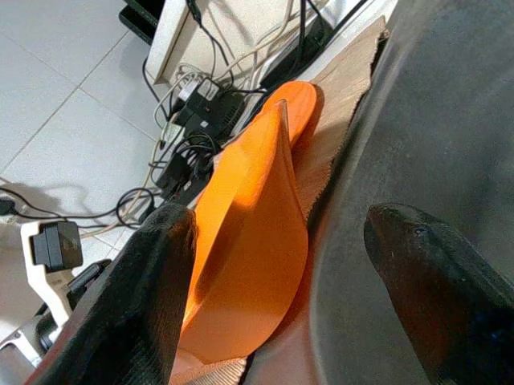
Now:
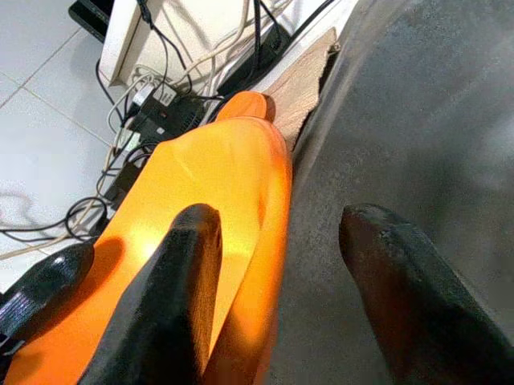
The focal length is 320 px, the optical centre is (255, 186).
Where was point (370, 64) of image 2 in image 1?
[420, 48]
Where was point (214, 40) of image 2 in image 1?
[256, 36]
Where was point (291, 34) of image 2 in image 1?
[333, 26]
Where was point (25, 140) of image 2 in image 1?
[81, 136]
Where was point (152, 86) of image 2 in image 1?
[197, 82]
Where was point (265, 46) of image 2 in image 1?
[309, 38]
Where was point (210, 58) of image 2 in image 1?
[253, 53]
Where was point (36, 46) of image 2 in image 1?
[90, 50]
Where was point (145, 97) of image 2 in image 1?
[190, 92]
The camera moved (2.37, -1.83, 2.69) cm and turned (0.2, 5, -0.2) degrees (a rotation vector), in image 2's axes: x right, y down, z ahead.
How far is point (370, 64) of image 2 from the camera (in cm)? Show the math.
Same point in image 1: (420, 48)
Lens distortion: small
Corrected for the turn = (420, 48) rotated by (-0.2, -5, 0.2) degrees = (386, 55)
Disparity in x = 386 − 370 = 16 px
Pixels from centre = 386 − 255 = 131 px
Depth = (focal length × move right − pixels from centre × move ahead) ÷ disparity = (320 × 2.37 − 131 × 2.69) ÷ 16 = (758.4 − 352.39) ÷ 16 = 406.01 ÷ 16 = 25.4 cm
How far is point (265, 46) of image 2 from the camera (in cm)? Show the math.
Same point in image 1: (309, 38)
Lens distortion: small
Corrected for the turn = (309, 38) rotated by (-0.2, -5, 0.2) degrees = (281, 41)
Disparity in x = 281 − 265 = 16 px
Pixels from centre = 281 − 255 = 26 px
Depth = (focal length × move right − pixels from centre × move ahead) ÷ disparity = (320 × 2.37 − 26 × 2.69) ÷ 16 = (758.4 − 69.94) ÷ 16 = 688.46 ÷ 16 = 43.0 cm
